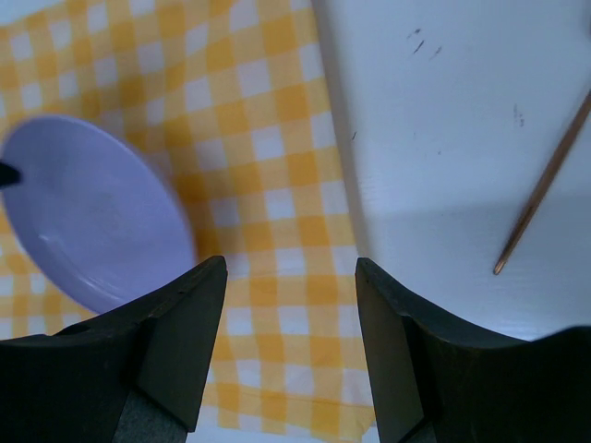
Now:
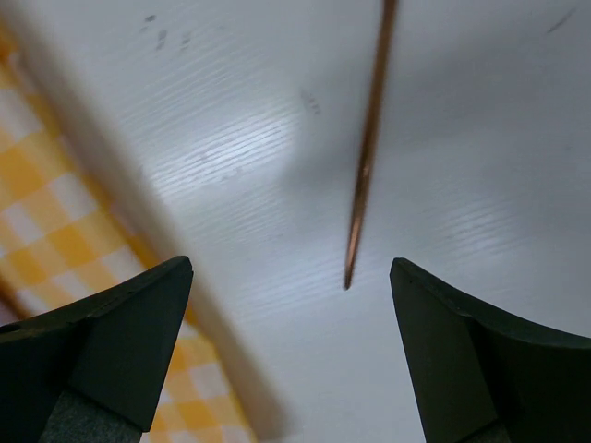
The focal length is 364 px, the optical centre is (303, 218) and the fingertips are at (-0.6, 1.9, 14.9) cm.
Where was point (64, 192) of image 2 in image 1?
[319, 125]
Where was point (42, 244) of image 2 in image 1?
[277, 161]
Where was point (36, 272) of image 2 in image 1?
[251, 185]
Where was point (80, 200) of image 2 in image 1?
[328, 134]
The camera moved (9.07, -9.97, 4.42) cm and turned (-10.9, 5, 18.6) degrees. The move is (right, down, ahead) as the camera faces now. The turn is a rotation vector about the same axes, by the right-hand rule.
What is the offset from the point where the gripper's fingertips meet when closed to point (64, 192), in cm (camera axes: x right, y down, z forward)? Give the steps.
In image 1: (319, 125)
Lens distortion: small
With the camera's turn undone = (319, 125) rotated by (10.9, -5, -18.6) degrees = (243, 52)
Parallax in x = 243 − 64 = 179 px
Pixels from centre = 243 − 303 = -60 px
Depth = (focal length × move right − pixels from centre × move ahead) ÷ parallax = (364 × 9.07 − (-60) × 4.42) ÷ 179 = (3301.48 − (-265.2)) ÷ 179 = 3566.68 ÷ 179 = 19.9 cm
Right of the camera ≈ -13.3 cm
Down from the camera ≈ -1.5 cm
From the fingertips = (right, down, depth) − fingertips = (-13.3, -1.5, 19.9) − (-0.6, 1.9, 14.9) = (-12.7, -3.4, 5.0) cm
Between the fingers? no
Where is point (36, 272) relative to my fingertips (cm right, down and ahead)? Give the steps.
In image 1: (251, 185)
Lens distortion: small
With the camera's turn undone = (251, 185) rotated by (10.9, -5, -18.6) degrees = (197, 138)
Parallax in x = 197 − 36 = 161 px
Pixels from centre = 197 − 303 = -106 px
Depth = (focal length × move right − pixels from centre × move ahead) ÷ parallax = (364 × 9.07 − (-106) × 4.42) ÷ 161 = (3301.48 − (-468.52)) ÷ 161 = 3770 ÷ 161 = 23.4 cm
Right of the camera ≈ -17.5 cm
Down from the camera ≈ 3.5 cm
From the fingertips = (right, down, depth) − fingertips = (-17.5, 3.5, 23.4) − (-0.6, 1.9, 14.9) = (-16.9, 1.6, 8.5) cm
Between the fingers? no
